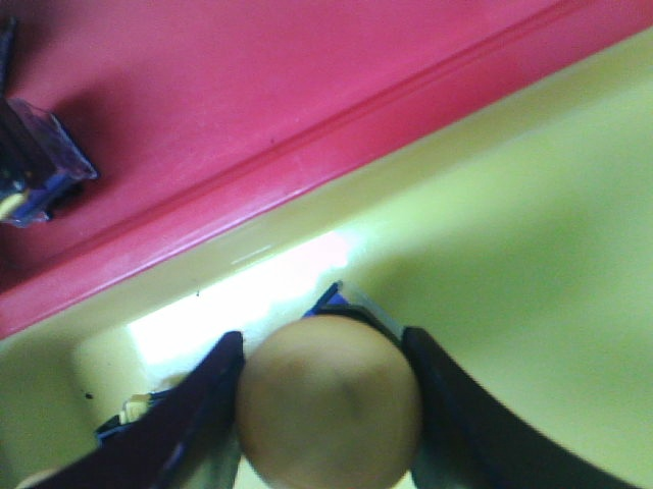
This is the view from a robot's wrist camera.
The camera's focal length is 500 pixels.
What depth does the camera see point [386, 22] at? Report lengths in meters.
0.184 meters
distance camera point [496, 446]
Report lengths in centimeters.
7.1 centimeters
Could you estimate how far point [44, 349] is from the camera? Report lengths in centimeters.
18.8 centimeters
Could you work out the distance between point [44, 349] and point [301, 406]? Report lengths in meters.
0.137 meters
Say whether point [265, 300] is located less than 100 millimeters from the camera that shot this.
no
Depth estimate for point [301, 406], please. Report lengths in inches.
3.7 inches
